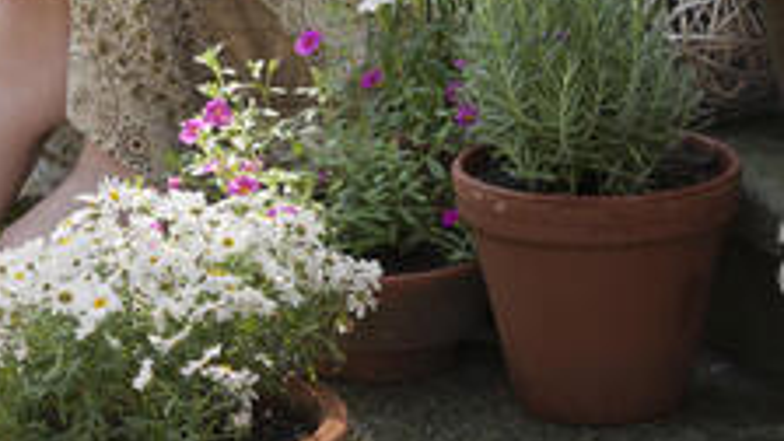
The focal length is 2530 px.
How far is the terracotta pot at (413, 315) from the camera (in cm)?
238.9
